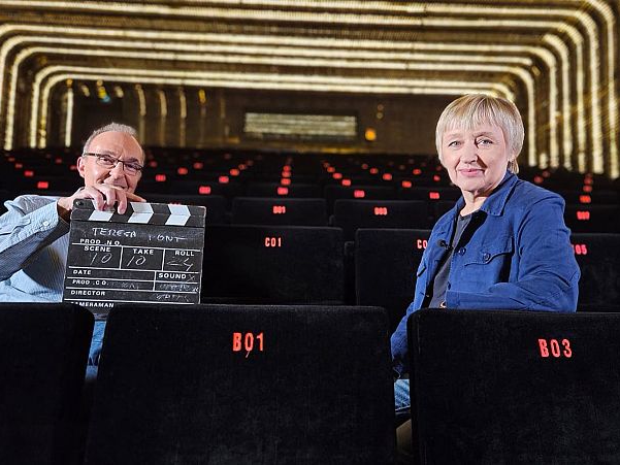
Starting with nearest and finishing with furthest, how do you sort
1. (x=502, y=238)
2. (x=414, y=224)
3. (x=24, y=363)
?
(x=24, y=363)
(x=502, y=238)
(x=414, y=224)

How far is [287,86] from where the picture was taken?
14.4m

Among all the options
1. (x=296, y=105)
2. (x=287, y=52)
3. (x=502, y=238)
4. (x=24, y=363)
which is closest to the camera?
(x=24, y=363)

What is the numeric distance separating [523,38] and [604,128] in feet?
9.19

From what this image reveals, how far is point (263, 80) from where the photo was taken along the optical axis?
14.2m

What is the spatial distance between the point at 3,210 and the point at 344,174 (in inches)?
157

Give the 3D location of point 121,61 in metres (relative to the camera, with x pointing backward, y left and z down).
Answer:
(-13.29, 4.51, -4.10)

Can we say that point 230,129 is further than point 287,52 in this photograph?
Yes

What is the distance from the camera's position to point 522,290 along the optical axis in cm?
118

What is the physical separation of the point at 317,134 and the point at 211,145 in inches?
112

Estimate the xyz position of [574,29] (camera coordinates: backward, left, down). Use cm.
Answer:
(-1073, -525, -404)

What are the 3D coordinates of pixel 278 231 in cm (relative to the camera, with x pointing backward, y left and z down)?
(-217, 13, 0)

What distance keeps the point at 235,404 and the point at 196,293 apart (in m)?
0.58

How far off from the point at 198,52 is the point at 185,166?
623 cm

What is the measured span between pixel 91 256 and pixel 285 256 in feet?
2.75

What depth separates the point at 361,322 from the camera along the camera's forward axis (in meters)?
1.05

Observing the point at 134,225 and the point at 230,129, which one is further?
the point at 230,129

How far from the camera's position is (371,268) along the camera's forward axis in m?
2.12

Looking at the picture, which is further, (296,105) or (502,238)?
(296,105)

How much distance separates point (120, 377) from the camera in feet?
3.19

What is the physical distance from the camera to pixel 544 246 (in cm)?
121

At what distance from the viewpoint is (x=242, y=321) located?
1031mm

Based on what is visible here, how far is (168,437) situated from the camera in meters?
0.94
